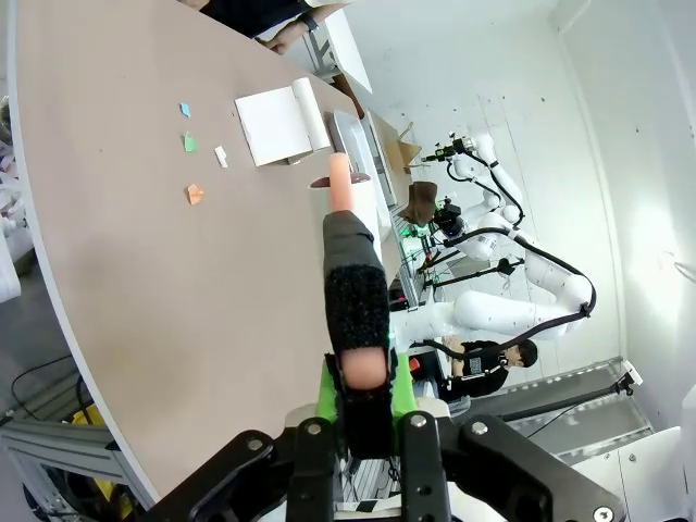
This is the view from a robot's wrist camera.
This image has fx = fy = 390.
1. I'd like to know the distance between the spot at pixel column 168, row 283 and the spot at pixel column 402, row 176. (Unit: mm)
Approximately 2775 millimetres.
2. I'd like to know the distance between the spot at pixel column 143, row 185 and the spot at pixel column 419, row 273. (Unit: mm)
Approximately 2445 millimetres.
3. I'd like to know the distance between the spot at pixel column 193, row 385 and the spot at pixel column 183, row 193. (Unit: mm)
Approximately 186 millimetres.
4. Please tell me the depth of the spot at pixel column 419, row 273 as seen from the camera. (Unit: mm)
2669 millimetres or so.
